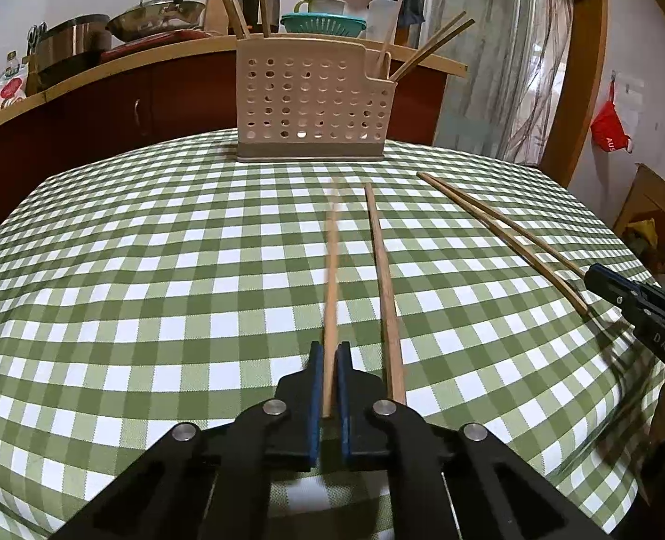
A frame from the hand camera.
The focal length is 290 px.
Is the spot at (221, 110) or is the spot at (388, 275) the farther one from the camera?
the spot at (221, 110)

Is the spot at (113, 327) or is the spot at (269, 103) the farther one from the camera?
the spot at (269, 103)

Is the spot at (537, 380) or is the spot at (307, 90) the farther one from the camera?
the spot at (307, 90)

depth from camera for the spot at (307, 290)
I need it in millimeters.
161 millimeters

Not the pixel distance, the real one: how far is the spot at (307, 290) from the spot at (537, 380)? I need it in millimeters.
144 millimeters

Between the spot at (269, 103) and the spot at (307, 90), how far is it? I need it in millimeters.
42 millimeters

